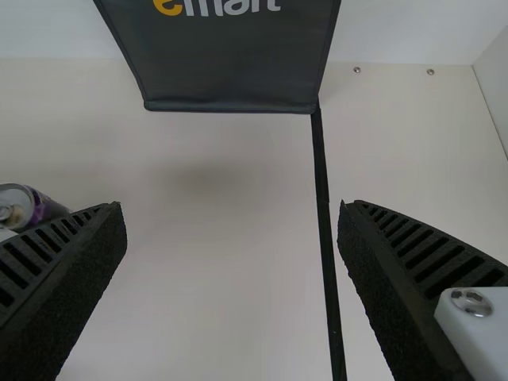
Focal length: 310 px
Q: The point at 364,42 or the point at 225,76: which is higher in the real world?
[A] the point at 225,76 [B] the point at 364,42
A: A
